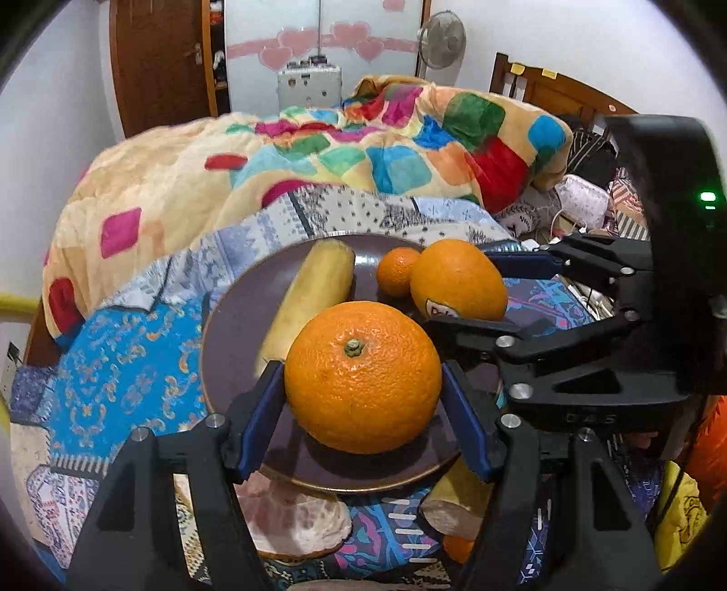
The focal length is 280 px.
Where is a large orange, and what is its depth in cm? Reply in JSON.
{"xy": [364, 378], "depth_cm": 9.1}
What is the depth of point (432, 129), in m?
0.582
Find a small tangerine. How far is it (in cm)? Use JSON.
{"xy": [398, 273], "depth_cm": 18.0}
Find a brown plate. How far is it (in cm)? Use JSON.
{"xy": [227, 346], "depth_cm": 16.5}
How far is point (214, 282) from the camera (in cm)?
31.9
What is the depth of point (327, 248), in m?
0.193
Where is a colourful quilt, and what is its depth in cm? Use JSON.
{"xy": [364, 146], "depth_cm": 48.4}
